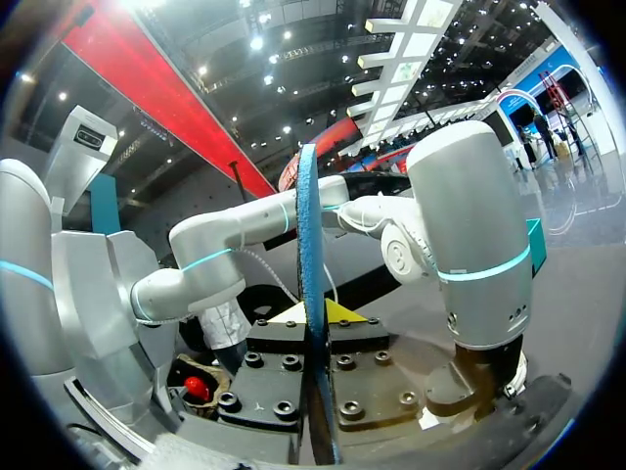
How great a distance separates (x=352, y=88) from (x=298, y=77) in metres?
2.042

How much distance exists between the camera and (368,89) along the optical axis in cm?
614.3

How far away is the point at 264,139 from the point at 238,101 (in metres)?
1.935

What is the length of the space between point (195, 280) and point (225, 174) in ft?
24.169

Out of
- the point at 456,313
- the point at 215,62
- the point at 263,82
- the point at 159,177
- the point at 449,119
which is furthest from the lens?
the point at 449,119

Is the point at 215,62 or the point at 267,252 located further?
the point at 215,62

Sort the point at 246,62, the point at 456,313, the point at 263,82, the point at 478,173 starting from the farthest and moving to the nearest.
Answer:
1. the point at 263,82
2. the point at 246,62
3. the point at 456,313
4. the point at 478,173

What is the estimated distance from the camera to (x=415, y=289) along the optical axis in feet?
2.788

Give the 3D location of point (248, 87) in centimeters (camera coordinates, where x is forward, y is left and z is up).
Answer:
(483.8, 199.6, 401.3)

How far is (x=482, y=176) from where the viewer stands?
104 mm

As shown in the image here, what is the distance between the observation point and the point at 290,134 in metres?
7.164

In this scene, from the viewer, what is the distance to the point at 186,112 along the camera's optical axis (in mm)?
4173

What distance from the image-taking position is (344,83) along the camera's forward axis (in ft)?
19.285

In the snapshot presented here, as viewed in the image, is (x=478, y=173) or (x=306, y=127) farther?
(x=306, y=127)

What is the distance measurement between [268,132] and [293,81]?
82.55 inches

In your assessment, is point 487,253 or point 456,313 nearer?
point 487,253

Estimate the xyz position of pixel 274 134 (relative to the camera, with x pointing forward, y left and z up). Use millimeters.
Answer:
(6858, 1553, 3271)

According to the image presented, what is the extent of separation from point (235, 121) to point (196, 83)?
6.477 feet

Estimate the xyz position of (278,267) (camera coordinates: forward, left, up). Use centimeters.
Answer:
(264.6, 51.4, -54.9)

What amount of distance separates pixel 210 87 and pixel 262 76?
1.515 m

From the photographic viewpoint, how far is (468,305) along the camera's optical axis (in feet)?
0.400

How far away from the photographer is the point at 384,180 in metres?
2.694

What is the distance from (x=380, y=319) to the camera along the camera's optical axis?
2.465 feet
